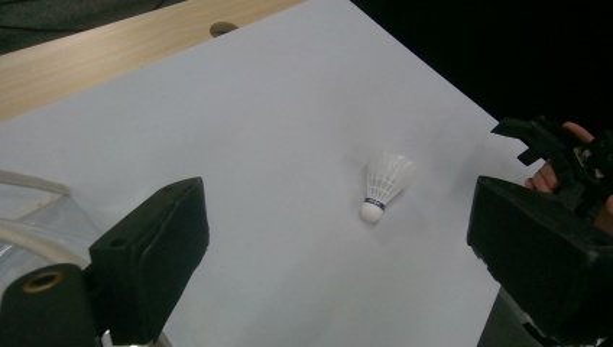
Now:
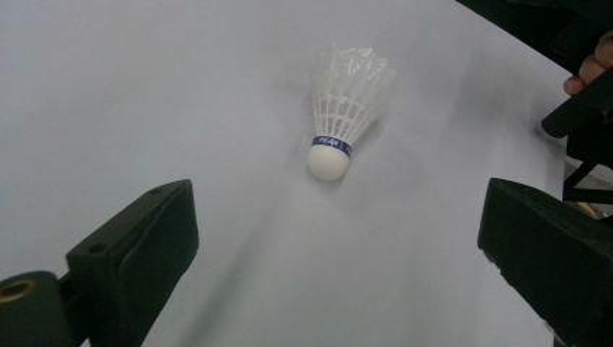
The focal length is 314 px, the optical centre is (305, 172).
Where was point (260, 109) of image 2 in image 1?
[336, 174]
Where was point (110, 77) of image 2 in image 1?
[262, 148]
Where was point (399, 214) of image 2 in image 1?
[406, 246]
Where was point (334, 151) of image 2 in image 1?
[376, 207]
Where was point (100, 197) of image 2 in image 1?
[261, 215]
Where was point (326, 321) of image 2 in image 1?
[360, 294]
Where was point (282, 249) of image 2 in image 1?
[343, 254]
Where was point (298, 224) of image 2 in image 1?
[351, 243]
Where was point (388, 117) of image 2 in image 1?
[409, 186]
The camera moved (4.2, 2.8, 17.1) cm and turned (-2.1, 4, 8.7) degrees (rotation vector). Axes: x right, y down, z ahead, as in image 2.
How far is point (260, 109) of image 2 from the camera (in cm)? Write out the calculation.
Same point in image 1: (336, 174)
Lens distortion: small
With the camera's turn undone = (336, 174) rotated by (2.1, -4, -8.7) degrees = (313, 160)
Parallax in x = 313 - 260 = 53 px
Pixels from centre = 313 - 305 = 8 px
Depth = (focal length * move right - pixels from centre * move ahead) / parallax = (314 * 4.2 - 8 * 17.1) / 53 = (1318.8 - 136.8) / 53 = 1182 / 53 = 22.3 cm
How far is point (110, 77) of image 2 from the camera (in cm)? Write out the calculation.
Same point in image 1: (262, 148)
Lens distortion: small
With the camera's turn undone = (262, 148) rotated by (2.1, -4, -8.7) degrees = (235, 145)
Parallax in x = 235 - 110 = 125 px
Pixels from centre = 235 - 305 = -70 px
Depth = (focal length * move right - pixels from centre * move ahead) / parallax = (314 * 4.2 - (-70) * 17.1) / 125 = (1318.8 - (-1197)) / 125 = 2515.8 / 125 = 20.1 cm
